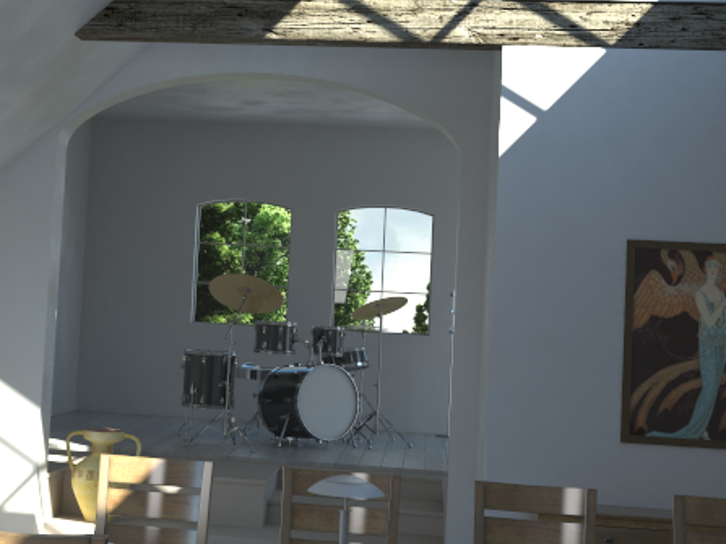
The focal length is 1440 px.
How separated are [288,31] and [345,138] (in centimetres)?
642

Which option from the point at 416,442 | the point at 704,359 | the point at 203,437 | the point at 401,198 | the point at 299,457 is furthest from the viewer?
the point at 401,198

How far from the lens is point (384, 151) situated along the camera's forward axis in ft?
46.6

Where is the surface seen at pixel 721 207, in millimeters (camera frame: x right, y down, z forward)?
(1833, -340, 7675)

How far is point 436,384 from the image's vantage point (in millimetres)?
14122

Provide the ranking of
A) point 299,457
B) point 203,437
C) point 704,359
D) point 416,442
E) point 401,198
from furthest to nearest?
point 401,198
point 416,442
point 203,437
point 299,457
point 704,359

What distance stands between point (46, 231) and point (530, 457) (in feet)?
11.3

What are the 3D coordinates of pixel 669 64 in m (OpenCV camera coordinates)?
(1.59, -1.09, 7.71)

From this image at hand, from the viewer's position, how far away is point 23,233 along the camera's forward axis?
9.11 m

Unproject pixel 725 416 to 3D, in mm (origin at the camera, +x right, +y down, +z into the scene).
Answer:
(1827, 730, 7642)

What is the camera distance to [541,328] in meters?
7.69

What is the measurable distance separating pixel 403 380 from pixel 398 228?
58.7 inches

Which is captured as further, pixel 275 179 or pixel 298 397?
pixel 275 179

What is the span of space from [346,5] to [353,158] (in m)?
6.43

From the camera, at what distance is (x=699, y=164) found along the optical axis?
769 cm

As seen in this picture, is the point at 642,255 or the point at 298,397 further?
the point at 298,397

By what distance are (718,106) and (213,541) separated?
4.12 m

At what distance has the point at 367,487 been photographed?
465cm

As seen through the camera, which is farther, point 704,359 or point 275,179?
point 275,179

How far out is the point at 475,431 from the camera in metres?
8.96

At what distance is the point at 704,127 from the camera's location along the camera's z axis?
25.2 feet

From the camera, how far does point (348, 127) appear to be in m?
14.2

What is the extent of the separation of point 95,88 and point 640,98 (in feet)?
11.2
